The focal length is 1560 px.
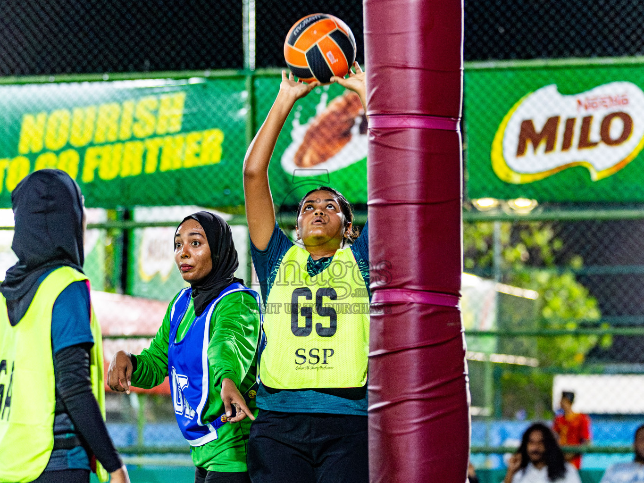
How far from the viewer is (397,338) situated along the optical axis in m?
4.70

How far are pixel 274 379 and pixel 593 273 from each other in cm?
1488

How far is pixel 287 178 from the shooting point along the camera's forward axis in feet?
39.5

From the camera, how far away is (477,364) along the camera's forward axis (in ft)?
76.5

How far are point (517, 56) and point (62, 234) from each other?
26.4 metres

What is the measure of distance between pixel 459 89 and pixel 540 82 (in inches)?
278

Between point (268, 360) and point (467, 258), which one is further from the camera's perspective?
point (467, 258)

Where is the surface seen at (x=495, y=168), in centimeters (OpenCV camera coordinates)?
(131, -55, 1173)

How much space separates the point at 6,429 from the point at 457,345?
226 centimetres

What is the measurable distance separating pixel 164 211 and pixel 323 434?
1275cm

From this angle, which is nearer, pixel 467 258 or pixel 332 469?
pixel 332 469

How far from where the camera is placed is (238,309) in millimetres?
6429

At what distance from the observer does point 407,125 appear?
475 cm

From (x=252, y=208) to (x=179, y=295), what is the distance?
0.64 metres

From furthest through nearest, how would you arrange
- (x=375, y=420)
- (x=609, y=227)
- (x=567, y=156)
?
1. (x=609, y=227)
2. (x=567, y=156)
3. (x=375, y=420)

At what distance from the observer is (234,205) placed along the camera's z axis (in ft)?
40.3

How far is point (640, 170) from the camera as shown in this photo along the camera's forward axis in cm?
1160

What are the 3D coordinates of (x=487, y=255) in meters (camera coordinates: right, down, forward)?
(2.81, 0.24, 26.52)

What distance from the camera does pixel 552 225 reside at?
147 feet

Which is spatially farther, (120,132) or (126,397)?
(126,397)

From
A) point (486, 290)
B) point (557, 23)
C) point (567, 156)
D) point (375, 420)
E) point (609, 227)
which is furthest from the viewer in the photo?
point (609, 227)

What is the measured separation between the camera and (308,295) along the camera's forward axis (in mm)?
6363

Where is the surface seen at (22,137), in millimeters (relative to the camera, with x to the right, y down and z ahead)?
(-2458, -853, 12777)
